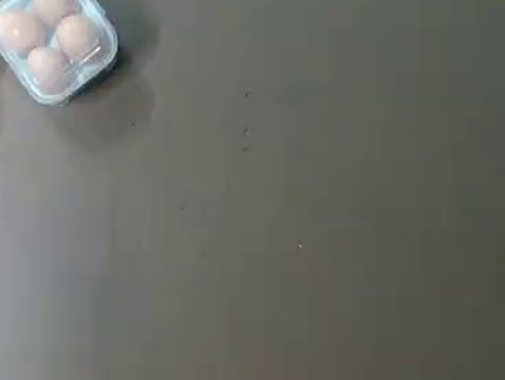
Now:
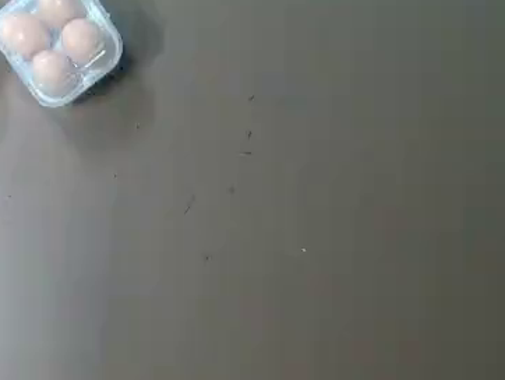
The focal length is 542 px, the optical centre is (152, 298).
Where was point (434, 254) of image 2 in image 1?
[430, 250]
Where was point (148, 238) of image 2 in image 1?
[144, 234]
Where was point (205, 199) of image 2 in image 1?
[201, 195]
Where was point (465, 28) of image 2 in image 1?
[460, 24]
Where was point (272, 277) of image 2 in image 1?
[269, 273]
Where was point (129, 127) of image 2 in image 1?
[124, 124]
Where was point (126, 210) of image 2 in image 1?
[122, 206]
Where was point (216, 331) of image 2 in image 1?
[213, 328]
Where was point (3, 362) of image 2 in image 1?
[0, 359]
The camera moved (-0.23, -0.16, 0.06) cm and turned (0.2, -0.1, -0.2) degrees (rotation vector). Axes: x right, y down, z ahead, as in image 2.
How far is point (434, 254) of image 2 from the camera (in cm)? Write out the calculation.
In image 1: (430, 250)
Lens distortion: small
With the camera's turn undone = (430, 250) rotated by (-0.2, 0.1, 0.2) degrees = (431, 253)
Disparity in x = 431 − 434 = -3 px, too small to triangulate
Estimated depth ≈ 58.3 cm
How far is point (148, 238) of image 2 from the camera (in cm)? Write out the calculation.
In image 1: (144, 234)
Lens distortion: small
With the camera's turn undone = (144, 234) rotated by (-0.2, 0.1, 0.2) degrees = (145, 236)
Disparity in x = 145 − 148 = -3 px, too small to triangulate
Estimated depth ≈ 58.6 cm
